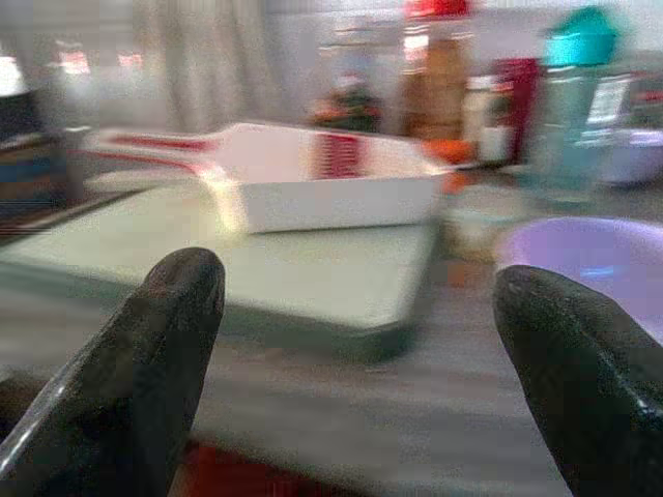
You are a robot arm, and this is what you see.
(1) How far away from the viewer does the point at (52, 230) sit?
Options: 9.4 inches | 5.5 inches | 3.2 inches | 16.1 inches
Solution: 16.1 inches
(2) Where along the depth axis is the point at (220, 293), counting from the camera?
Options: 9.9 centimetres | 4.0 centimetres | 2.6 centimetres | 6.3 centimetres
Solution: 9.9 centimetres
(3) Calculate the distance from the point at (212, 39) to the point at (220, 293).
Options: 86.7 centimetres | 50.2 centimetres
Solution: 86.7 centimetres
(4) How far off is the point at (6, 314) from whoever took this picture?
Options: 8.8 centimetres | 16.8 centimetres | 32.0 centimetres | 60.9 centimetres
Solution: 32.0 centimetres
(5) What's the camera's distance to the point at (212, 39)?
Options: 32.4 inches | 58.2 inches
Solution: 32.4 inches
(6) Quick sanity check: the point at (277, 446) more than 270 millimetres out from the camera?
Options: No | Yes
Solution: No
